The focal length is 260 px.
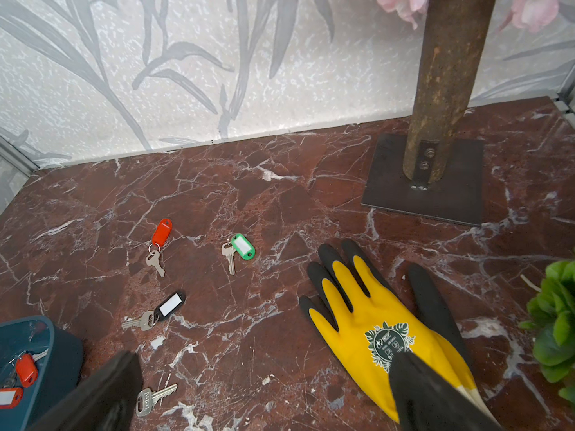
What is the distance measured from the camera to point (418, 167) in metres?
0.366

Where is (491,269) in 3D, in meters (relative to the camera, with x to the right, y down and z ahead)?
(0.229, 0.056, 0.323)

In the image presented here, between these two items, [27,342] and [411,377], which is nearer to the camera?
[411,377]

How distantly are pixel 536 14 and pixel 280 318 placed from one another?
33.6 cm

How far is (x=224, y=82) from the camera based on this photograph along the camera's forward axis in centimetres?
48.7

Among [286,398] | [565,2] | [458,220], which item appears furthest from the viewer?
[565,2]

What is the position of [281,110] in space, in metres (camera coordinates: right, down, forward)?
(-0.016, -0.197, 0.528)

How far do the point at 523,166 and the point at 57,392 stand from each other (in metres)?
0.652

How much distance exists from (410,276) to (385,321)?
0.062m

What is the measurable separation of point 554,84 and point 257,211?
0.518 meters

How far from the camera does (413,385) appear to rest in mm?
87

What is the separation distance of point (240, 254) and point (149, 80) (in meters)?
0.376

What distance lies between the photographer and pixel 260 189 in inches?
17.95

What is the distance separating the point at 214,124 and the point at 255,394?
1.547 ft

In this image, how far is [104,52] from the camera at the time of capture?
454 mm

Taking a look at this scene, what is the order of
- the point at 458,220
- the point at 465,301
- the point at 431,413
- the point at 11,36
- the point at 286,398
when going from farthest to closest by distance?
the point at 11,36 > the point at 458,220 > the point at 465,301 > the point at 286,398 > the point at 431,413

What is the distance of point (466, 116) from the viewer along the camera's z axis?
0.453 meters

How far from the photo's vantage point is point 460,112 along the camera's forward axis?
302 mm

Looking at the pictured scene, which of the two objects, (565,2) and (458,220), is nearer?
(458,220)

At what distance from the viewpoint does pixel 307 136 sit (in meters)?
0.504

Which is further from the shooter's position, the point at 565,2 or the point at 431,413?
the point at 565,2

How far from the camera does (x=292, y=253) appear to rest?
378 mm

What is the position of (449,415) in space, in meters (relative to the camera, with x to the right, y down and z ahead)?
(0.040, 0.047, 0.072)
